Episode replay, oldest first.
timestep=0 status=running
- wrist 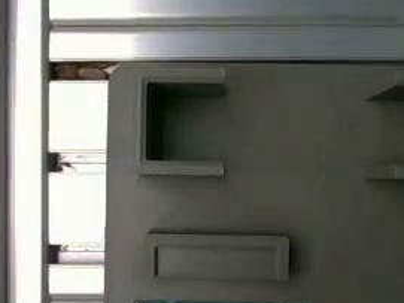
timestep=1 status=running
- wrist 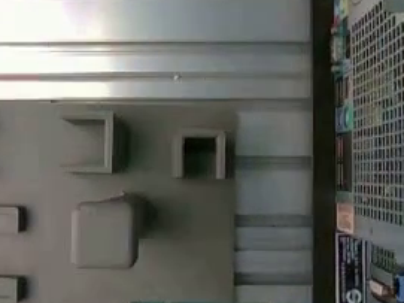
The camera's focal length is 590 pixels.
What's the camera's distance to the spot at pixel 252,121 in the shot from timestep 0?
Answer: Around 250 mm.
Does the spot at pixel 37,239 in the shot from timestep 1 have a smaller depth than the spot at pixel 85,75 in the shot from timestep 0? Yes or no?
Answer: No.
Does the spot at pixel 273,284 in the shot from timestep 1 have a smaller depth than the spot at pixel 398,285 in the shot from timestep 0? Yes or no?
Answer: No.
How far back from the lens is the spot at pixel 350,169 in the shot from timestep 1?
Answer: Around 353 mm.
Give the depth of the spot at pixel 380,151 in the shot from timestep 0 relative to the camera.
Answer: Around 249 mm.
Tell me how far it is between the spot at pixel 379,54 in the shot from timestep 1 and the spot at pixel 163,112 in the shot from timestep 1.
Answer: Around 155 mm.
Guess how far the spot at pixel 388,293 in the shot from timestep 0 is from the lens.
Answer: Around 248 mm.
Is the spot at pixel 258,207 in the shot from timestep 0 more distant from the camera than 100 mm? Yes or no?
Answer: Yes.
